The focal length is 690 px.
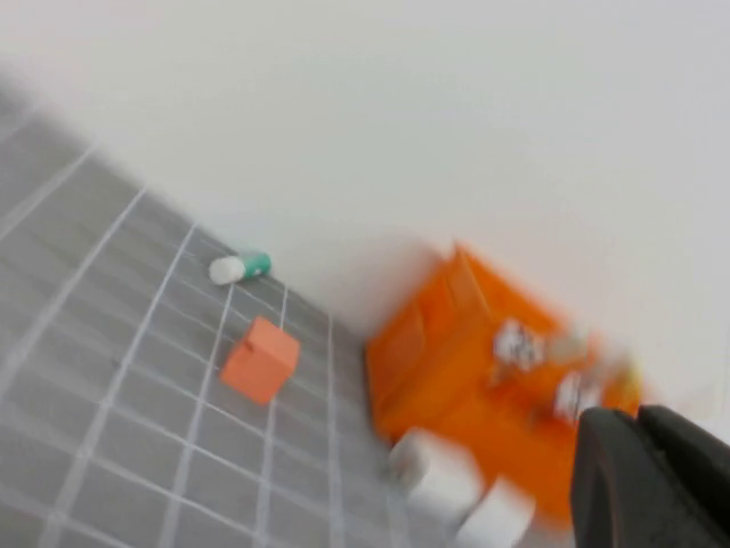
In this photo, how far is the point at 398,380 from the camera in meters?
0.545

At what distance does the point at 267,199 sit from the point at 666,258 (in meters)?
0.372

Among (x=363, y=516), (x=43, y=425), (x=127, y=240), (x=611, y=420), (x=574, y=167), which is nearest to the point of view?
(x=611, y=420)

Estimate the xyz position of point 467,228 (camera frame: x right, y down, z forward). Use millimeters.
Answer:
(96, -49, 621)

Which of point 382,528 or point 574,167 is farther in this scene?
point 574,167

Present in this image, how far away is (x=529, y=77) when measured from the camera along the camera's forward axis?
57.0 centimetres

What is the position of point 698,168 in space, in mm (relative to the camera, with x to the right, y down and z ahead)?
(296, -101, 610)

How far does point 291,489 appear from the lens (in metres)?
0.413

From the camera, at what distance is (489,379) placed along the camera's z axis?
1.713 feet

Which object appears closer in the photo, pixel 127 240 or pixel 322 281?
pixel 127 240

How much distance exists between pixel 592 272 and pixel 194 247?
363 millimetres

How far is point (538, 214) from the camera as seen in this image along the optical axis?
2.038ft

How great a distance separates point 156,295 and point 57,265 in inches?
2.74

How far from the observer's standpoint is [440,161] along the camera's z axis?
0.594 m

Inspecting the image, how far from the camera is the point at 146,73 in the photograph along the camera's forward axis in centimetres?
54.6

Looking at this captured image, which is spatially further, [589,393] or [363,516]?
[589,393]

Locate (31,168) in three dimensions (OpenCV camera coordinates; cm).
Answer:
(-23.2, -8.1, 49.0)

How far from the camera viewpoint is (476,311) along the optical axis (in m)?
0.518

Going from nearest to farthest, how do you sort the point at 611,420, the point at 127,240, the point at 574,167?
1. the point at 611,420
2. the point at 127,240
3. the point at 574,167

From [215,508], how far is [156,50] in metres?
0.357

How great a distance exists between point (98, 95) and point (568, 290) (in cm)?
44.6

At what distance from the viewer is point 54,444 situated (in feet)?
1.084

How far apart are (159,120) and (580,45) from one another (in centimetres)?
34.6
